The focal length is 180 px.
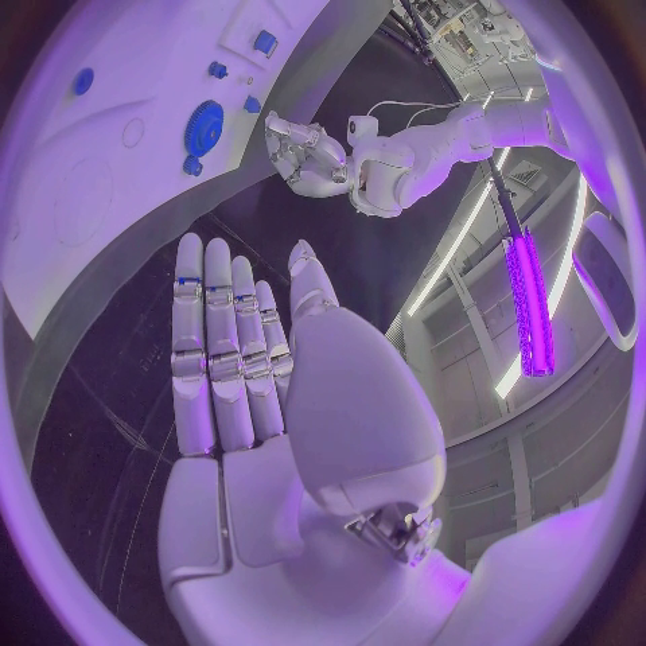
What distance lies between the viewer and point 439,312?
7.995 feet

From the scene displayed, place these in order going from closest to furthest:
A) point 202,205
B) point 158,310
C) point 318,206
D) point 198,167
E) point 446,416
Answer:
point 198,167
point 202,205
point 158,310
point 318,206
point 446,416

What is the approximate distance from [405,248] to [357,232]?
0.392m

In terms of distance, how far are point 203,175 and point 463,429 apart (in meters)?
2.710

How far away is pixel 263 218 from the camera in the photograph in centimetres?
94.2

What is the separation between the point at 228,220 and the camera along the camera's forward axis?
2.900 ft

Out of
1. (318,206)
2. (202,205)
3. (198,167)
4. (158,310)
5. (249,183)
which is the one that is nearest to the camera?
(198,167)

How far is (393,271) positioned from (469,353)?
1986mm

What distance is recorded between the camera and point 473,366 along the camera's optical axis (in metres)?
1.963

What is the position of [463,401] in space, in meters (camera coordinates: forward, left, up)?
(1.831, -1.907, -0.831)

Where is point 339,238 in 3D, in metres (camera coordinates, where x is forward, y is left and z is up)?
(1.083, -0.142, 0.415)

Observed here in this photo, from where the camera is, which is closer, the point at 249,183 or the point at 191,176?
the point at 191,176

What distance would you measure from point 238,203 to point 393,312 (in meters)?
1.246

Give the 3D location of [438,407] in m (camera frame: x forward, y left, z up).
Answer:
(1.971, -1.578, -0.889)

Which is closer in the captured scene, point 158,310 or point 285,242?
point 158,310

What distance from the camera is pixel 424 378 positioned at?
200.5 cm

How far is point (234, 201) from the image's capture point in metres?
0.859

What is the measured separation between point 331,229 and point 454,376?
2412 mm

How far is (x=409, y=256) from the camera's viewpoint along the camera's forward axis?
1.202 metres

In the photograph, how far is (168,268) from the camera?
0.609 m

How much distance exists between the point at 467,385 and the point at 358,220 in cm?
229.3

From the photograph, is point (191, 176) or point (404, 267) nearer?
point (191, 176)

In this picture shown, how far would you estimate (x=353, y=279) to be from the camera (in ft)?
3.984
